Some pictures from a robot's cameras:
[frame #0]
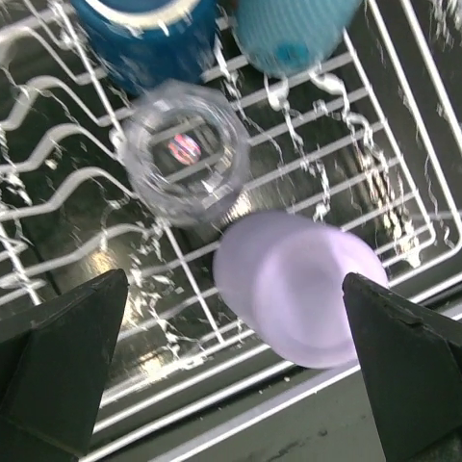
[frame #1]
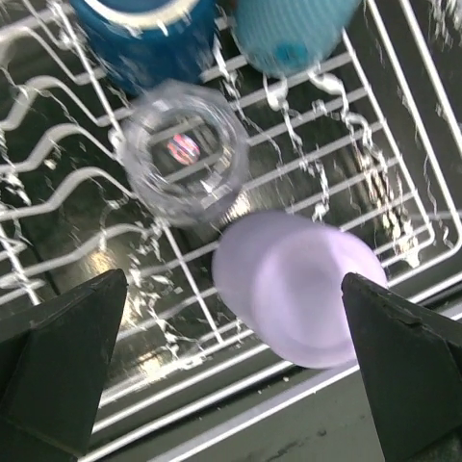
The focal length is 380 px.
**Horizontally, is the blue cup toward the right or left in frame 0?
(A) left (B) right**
A

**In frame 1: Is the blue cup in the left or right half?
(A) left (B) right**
A

